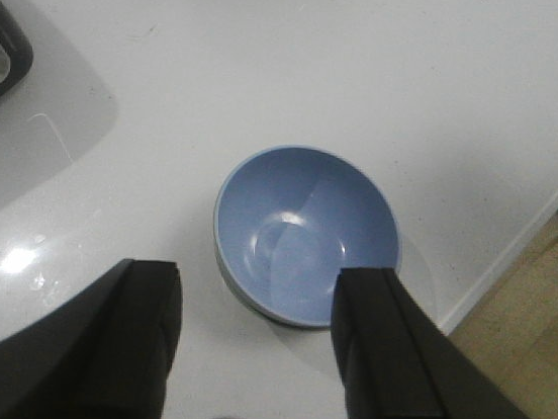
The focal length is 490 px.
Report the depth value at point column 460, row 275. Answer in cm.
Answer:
approx. 41.2 cm
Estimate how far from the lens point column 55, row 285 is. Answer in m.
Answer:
approx. 0.390 m
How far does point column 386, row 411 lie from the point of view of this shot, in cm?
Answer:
approx. 7.5 cm
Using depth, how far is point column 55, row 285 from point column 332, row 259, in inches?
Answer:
approx. 8.6 in
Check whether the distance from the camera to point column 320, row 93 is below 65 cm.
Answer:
yes
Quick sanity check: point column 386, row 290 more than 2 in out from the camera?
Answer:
yes
